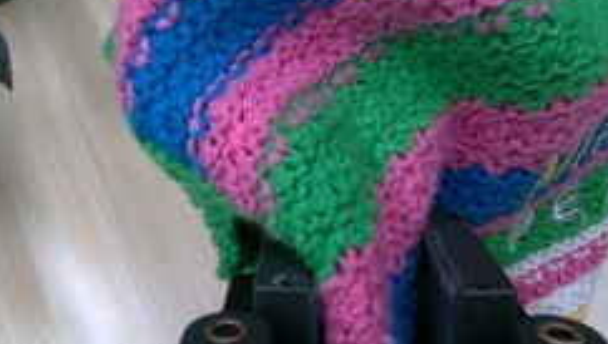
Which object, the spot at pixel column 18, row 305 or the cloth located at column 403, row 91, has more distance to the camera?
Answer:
the spot at pixel column 18, row 305
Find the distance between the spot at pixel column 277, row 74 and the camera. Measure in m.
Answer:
approx. 0.080 m
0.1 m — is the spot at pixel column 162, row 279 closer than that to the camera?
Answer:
no
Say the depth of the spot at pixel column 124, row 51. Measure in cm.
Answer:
approx. 8.1 cm
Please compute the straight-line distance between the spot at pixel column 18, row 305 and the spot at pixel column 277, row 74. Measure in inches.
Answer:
approx. 8.0 in
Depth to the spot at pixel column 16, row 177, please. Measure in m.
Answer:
approx. 0.258 m
